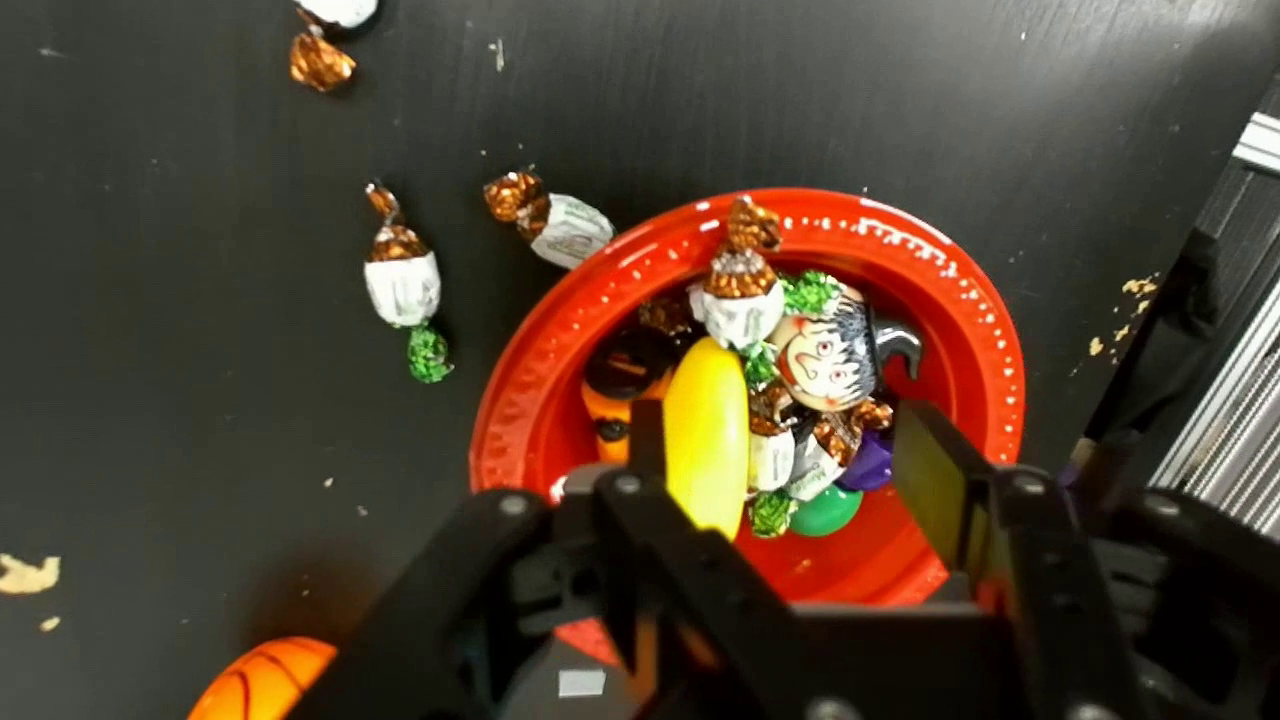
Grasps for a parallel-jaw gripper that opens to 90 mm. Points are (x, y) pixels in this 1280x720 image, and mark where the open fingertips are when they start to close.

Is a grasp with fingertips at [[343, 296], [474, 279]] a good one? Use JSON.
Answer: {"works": true}

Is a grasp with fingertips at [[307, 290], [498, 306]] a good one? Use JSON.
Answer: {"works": true}

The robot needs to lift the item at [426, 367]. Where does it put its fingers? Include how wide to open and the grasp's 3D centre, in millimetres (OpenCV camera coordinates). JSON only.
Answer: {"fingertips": [[337, 287], [476, 279]], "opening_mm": 43, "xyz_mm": [-76, -25, 235]}

